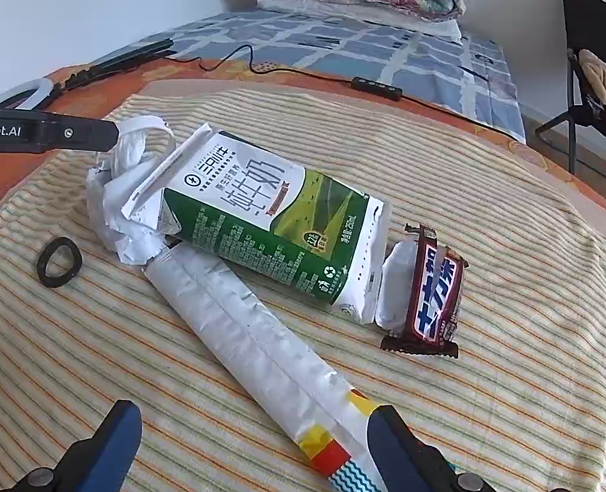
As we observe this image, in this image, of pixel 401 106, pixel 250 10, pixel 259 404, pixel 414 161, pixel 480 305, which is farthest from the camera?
pixel 250 10

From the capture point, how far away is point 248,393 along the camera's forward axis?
0.165 meters

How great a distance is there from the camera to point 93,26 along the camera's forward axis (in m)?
0.722

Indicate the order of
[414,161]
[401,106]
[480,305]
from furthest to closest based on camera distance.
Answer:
1. [401,106]
2. [414,161]
3. [480,305]

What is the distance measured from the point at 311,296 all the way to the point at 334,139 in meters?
0.180

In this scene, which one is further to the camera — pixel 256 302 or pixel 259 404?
pixel 256 302

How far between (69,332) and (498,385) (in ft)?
0.829

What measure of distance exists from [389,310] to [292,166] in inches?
4.04

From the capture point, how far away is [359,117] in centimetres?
34.9

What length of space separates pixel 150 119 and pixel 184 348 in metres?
0.157

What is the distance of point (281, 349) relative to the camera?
0.168 metres

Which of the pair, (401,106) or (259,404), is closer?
(259,404)

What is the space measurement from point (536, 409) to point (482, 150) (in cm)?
25.3

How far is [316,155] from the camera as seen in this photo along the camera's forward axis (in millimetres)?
301

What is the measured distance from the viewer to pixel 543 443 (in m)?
0.150

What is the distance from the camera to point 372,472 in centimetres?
13.1

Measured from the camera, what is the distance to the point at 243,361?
165 mm

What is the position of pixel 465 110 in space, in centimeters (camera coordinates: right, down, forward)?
(26.3, -22.4, 51.4)

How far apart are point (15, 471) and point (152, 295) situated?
5.28 inches

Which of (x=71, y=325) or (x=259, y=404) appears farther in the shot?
(x=71, y=325)

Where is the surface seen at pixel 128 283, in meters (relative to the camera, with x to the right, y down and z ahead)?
(-0.108, 0.021, 0.206)

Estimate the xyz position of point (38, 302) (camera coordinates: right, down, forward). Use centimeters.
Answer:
(-17.3, 3.1, 19.1)

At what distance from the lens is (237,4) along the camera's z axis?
120.9 cm
